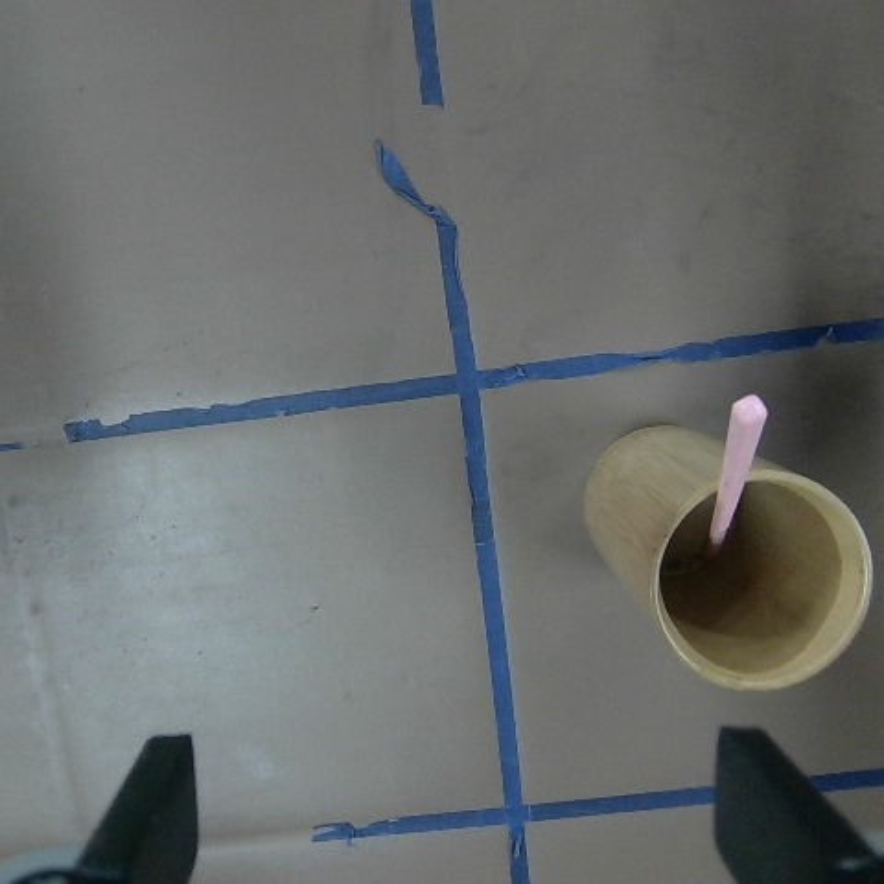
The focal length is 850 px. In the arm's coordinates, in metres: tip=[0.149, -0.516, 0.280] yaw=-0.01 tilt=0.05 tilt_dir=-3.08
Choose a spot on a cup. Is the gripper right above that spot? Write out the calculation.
Cup: pixel (757, 616)
Going straight down, the gripper lands at: (438, 503)
Gap right in the picture ≈ 0.133 m
Gap up in the picture ≈ -0.036 m
Picture right, in the arm's axes = (cos(yaw), sin(yaw)) = (cos(-0.01), sin(-0.01)) = (1.000, -0.010)
Picture up, in the arm's axes = (-sin(yaw), cos(yaw)) = (0.010, 1.000)
Move = gap right × picture right + gap up × picture up = 0.133 × (1.000, -0.010) + (-0.036) × (0.010, 1.000) = (0.133, -0.037) m
Goal = tip + move = (0.149, -0.516) + (0.133, -0.037) = (0.282, -0.553) m
Length of the move = √(0.133² + (-0.037)²) = 0.138 m
Lined up (within 0.02 m)? 0.138 ≥ 0.02, so no
